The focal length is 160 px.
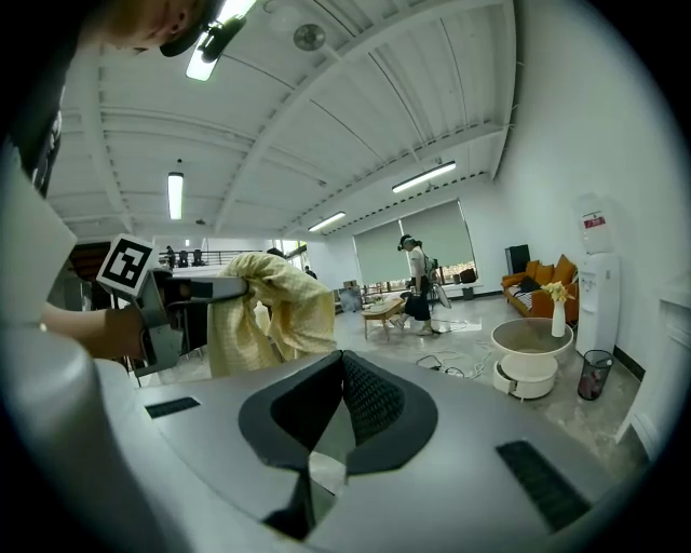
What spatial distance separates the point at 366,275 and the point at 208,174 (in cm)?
442.8

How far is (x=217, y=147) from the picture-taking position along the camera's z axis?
4.325 feet

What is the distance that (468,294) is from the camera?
10.793ft

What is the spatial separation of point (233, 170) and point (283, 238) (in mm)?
2646

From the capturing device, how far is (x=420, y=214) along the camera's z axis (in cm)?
390.7

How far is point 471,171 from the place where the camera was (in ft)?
8.894

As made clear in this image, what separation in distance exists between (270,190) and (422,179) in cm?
262.5

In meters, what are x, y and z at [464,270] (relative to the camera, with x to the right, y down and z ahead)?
(2.825, -0.110, 3.430)

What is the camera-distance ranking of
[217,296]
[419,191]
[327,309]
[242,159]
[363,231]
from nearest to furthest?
[217,296], [327,309], [242,159], [419,191], [363,231]

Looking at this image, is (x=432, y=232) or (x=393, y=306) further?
(x=432, y=232)

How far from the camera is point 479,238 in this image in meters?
3.129

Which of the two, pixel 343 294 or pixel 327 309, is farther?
pixel 343 294

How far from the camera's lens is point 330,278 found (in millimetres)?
5588

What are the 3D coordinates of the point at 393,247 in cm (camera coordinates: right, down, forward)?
(129.4, -76.0, 441.9)

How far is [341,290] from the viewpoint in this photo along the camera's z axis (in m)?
5.131

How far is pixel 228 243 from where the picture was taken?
16.622 ft

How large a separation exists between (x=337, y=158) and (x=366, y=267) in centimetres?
327.4
